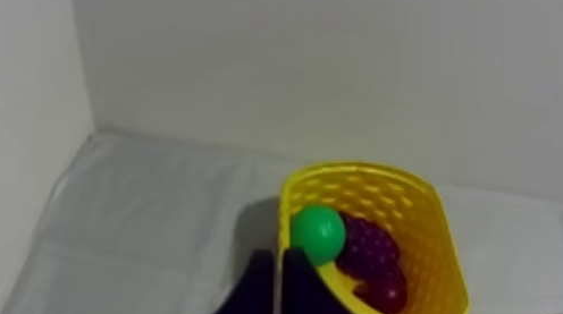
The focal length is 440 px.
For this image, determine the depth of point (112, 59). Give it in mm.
595 millimeters

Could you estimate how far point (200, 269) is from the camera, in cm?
52.3 centimeters

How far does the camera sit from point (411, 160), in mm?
648 millimeters

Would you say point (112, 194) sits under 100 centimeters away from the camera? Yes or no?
yes

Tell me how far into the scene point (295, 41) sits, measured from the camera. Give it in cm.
55.1 centimeters

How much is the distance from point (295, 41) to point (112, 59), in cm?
26.7 centimeters

